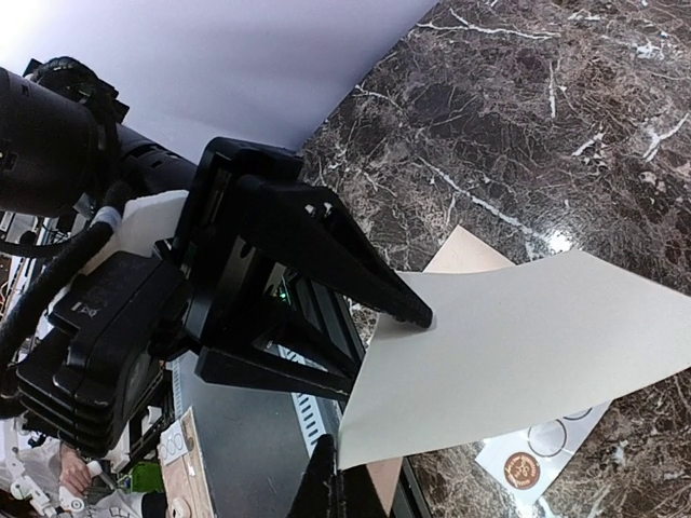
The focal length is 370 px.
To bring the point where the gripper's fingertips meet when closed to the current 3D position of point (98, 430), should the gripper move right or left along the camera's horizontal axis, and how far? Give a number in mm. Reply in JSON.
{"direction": "left", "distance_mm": 51}

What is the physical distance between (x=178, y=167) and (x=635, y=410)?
32.8 centimetres

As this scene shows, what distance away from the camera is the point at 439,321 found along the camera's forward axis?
0.15 m

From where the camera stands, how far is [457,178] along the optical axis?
0.39 m

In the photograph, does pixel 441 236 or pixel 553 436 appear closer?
pixel 553 436

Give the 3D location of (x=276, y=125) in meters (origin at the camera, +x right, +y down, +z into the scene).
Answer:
(-0.111, -0.255, 0.668)

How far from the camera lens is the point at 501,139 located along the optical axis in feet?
1.18

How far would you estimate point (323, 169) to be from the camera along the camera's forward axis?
58.9cm

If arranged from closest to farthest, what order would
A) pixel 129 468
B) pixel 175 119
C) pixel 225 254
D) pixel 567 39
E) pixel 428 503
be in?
pixel 225 254, pixel 428 503, pixel 567 39, pixel 175 119, pixel 129 468

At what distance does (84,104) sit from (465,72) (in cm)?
44.2

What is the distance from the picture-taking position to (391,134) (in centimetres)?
49.6

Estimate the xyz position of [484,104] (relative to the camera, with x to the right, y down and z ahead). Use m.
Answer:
(0.178, -0.186, 0.392)

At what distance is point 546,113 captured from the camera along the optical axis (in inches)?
12.81

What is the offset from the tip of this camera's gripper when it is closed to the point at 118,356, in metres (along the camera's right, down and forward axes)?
(-0.043, -0.033, -0.031)

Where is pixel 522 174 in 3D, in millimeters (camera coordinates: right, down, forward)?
(185, -85, 329)

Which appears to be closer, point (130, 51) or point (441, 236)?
point (441, 236)

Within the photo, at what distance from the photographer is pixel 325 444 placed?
8.4 cm

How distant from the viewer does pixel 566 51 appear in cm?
32.2

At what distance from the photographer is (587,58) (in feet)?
0.98

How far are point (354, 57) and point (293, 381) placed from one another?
0.62 metres

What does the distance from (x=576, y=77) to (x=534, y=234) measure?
191 mm

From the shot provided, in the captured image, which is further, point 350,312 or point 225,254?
point 350,312

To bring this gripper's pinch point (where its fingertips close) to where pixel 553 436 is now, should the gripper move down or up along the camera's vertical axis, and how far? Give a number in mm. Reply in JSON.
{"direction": "down", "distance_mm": 82}

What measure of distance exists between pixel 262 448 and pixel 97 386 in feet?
1.54

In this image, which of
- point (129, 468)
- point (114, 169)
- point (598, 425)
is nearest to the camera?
point (114, 169)

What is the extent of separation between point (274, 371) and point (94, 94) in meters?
0.19

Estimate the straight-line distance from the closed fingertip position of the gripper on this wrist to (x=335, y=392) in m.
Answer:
0.05
